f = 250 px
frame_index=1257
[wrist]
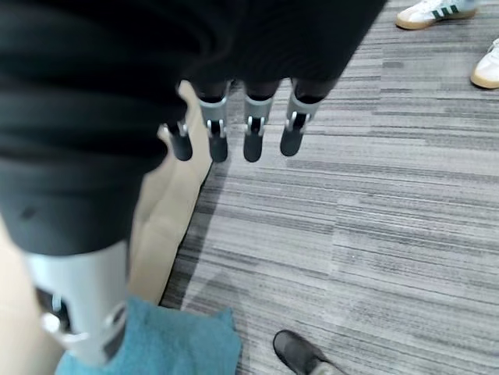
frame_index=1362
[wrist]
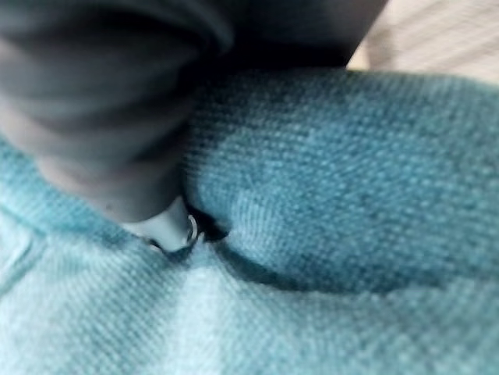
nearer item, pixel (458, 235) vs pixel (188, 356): pixel (458, 235)
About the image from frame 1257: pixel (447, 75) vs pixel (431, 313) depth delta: 0.234 m
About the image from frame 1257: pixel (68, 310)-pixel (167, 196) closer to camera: pixel (68, 310)
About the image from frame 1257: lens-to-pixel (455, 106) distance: 0.689 m
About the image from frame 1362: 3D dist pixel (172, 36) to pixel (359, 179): 0.069 m
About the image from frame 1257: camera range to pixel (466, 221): 0.559 m
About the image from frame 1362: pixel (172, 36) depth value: 0.055 m
